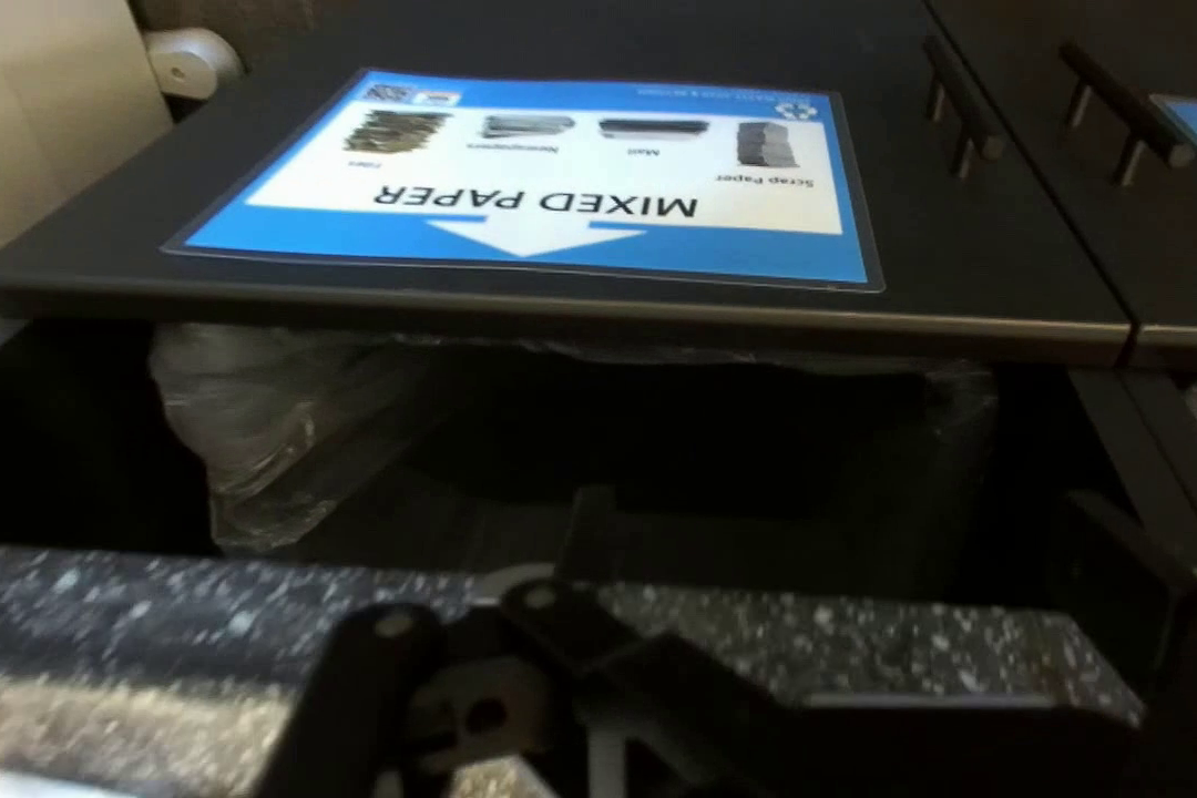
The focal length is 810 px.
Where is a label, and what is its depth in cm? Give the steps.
Location: (612, 178)
Opposite edges: (266, 162), (858, 191)
Span in the image = √((858 - 266)² + (191 - 162)²) = 593 px
Physical span ≈ 27.9 cm
Distance = focal length · physical span / span in the image = 810 · 27.9 / 593 = 38.1 cm
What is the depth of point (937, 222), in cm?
35.7
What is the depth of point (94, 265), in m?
0.32
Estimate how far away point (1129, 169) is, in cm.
38.8
